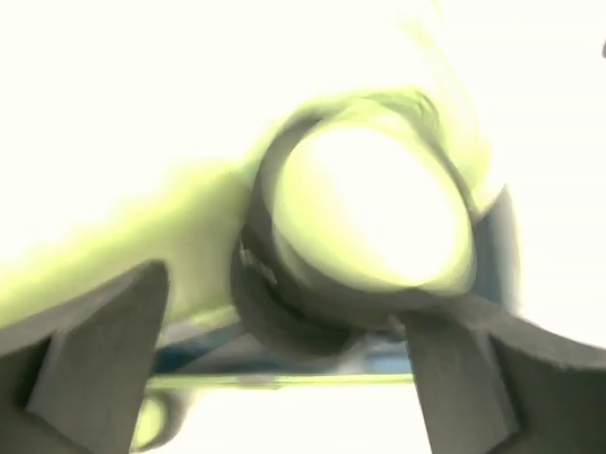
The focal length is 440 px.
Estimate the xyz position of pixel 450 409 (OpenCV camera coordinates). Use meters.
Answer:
(0.033, 0.041, 0.100)

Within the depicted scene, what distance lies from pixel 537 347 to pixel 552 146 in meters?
0.484

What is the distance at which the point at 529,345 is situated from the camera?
7.5 centimetres

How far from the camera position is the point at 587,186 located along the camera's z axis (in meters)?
0.459

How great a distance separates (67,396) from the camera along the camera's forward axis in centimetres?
8.6

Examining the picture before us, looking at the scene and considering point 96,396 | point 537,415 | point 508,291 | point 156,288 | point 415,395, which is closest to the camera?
point 537,415

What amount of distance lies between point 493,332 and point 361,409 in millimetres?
384

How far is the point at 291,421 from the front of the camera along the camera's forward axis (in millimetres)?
443

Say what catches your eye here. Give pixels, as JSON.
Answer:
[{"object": "black-and-green wheel", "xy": [358, 228]}]

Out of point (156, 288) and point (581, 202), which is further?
point (581, 202)

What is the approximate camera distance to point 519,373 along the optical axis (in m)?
0.069

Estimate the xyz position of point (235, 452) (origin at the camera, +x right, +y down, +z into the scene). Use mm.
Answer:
(-67, 225, 444)

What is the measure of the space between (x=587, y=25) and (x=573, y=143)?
0.535ft

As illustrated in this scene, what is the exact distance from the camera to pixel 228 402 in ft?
1.518

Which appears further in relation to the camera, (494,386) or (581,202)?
(581,202)

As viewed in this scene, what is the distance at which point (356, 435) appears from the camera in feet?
1.397

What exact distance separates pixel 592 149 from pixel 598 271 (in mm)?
136

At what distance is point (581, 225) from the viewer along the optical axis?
44.7cm
